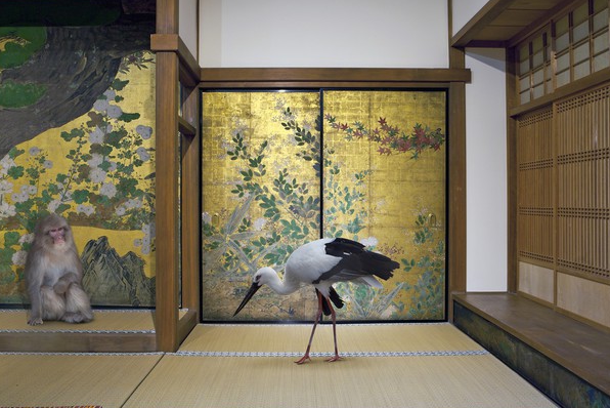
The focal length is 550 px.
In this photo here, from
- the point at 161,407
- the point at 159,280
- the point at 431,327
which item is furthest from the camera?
the point at 431,327

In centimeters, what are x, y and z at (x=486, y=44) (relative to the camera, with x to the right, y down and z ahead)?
(145, -127, 440)

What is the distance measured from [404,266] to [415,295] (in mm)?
252

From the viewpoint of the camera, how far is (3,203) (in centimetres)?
432

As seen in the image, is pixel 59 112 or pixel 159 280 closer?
pixel 159 280

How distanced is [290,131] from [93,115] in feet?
5.10

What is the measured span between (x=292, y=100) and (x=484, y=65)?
1.58 m

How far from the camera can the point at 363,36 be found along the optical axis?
4.45 metres

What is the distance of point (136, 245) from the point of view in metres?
4.38

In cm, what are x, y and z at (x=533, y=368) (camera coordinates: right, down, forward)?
(120, 86, 287)

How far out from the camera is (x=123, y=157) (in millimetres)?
4353

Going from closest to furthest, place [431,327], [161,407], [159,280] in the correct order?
[161,407]
[159,280]
[431,327]

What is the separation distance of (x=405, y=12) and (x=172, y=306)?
2930mm

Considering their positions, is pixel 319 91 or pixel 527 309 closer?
pixel 527 309

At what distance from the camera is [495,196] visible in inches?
174

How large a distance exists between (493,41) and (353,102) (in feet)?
3.98

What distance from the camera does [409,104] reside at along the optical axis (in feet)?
14.5

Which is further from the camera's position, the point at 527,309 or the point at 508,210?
the point at 508,210

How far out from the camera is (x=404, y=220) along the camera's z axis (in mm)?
4416

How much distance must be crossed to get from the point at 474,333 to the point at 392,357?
0.76 metres

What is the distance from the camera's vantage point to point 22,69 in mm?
4317

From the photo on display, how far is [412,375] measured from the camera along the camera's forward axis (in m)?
3.02

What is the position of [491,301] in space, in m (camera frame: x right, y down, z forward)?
(1.37, 0.72, 4.01)
